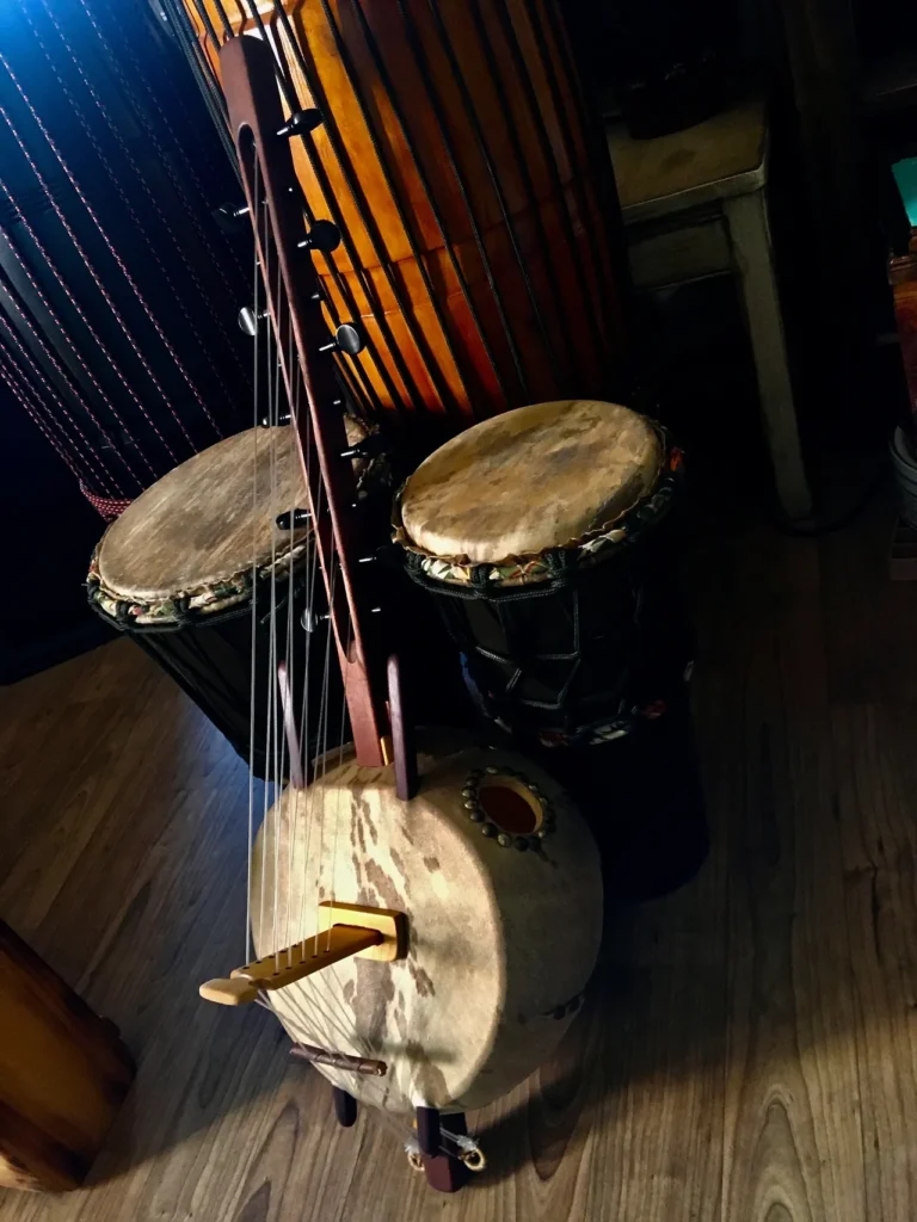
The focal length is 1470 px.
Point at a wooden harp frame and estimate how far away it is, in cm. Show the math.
Pixel: (313, 372)
Edges: (245, 36), (382, 764)
Size in pixels = sqrt((382 - 245)^2 + (764 - 36)^2) = 741 px
Real size: about 68.2 cm
Depth = focal length * real size / size in pixels = 1470 * 68.2 / 741 = 135.3 cm
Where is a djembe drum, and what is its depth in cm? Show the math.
Pixel: (571, 612)
Edges: (505, 414), (666, 887)
Size in pixels = sqrt((666 - 505)^2 + (887 - 414)^2) = 500 px
Real size: about 50.2 cm
Depth = focal length * real size / size in pixels = 1470 * 50.2 / 500 = 147.6 cm
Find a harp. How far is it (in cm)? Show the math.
Pixel: (389, 816)
Edges: (244, 38), (457, 1184)
Size in pixels = sqrt((457 - 244)^2 + (1184 - 38)^2) = 1166 px
Real size: about 111.8 cm
Depth = focal length * real size / size in pixels = 1470 * 111.8 / 1166 = 140.9 cm
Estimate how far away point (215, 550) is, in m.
1.54
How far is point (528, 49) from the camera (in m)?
1.52
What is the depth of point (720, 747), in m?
1.80
